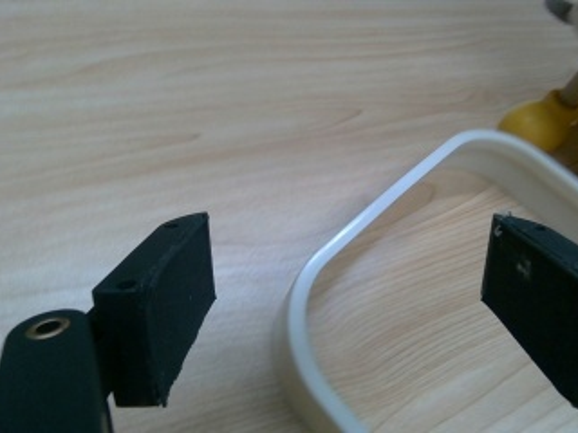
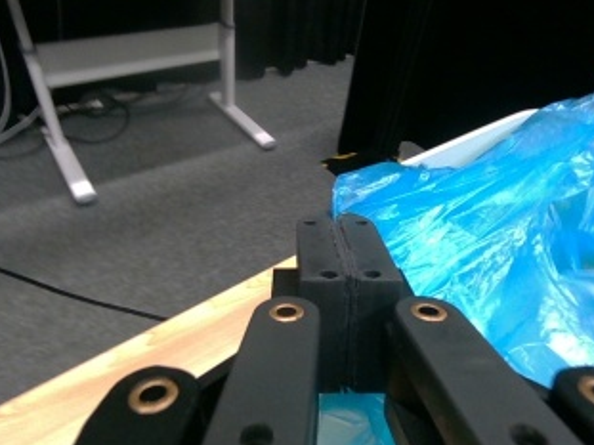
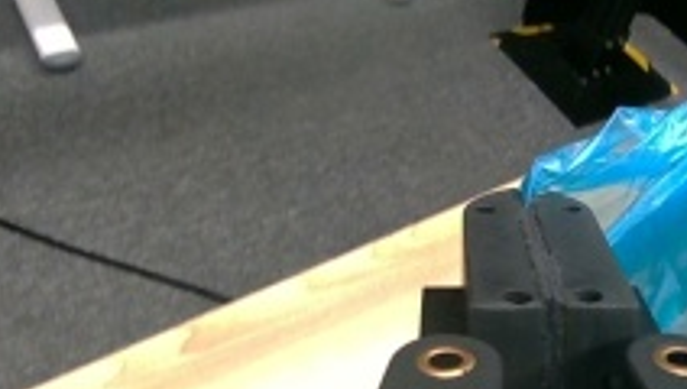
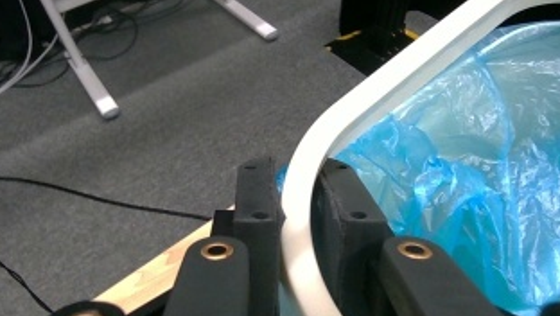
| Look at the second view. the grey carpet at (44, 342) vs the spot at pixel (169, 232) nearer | The grey carpet at (44, 342). |
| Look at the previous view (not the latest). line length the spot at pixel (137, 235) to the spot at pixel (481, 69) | 801 mm. |
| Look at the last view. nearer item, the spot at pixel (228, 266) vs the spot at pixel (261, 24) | The spot at pixel (228, 266). |
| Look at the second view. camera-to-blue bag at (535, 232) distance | 145 mm. |
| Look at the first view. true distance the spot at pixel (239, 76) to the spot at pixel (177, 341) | 190 mm. |
